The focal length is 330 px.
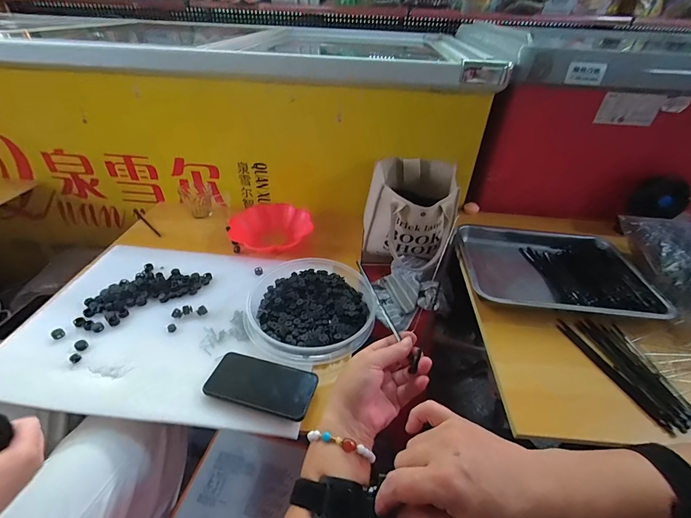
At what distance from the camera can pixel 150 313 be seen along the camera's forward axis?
2.019 feet

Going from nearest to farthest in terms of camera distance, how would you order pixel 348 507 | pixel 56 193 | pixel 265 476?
1. pixel 348 507
2. pixel 265 476
3. pixel 56 193

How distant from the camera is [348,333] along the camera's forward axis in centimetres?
57.7

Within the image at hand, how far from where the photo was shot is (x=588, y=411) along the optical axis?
18.35 inches

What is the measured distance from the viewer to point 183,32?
6.289ft

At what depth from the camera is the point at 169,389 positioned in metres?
0.502

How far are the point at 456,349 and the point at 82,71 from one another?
1334 mm

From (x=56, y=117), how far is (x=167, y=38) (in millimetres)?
1472

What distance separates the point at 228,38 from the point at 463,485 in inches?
92.07

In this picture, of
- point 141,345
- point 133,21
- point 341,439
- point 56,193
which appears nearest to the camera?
point 341,439

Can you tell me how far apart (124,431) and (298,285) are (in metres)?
0.352

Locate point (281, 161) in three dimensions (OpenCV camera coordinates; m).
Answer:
(-0.210, -0.324, 1.097)

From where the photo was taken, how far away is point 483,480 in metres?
0.233

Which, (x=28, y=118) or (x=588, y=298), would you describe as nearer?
(x=588, y=298)

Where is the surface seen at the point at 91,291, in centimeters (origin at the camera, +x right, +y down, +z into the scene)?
(-48.7, 6.3, 63.6)

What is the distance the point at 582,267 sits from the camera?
69.2cm

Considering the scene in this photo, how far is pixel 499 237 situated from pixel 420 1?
1.803 meters

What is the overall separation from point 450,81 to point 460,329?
0.793 m

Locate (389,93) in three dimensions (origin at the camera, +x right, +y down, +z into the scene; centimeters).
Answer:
(11.2, -42.2, 84.6)

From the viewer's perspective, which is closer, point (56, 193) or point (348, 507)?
point (348, 507)

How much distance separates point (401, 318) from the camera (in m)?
0.675

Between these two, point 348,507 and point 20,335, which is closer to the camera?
point 348,507

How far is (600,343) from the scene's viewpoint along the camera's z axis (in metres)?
0.556
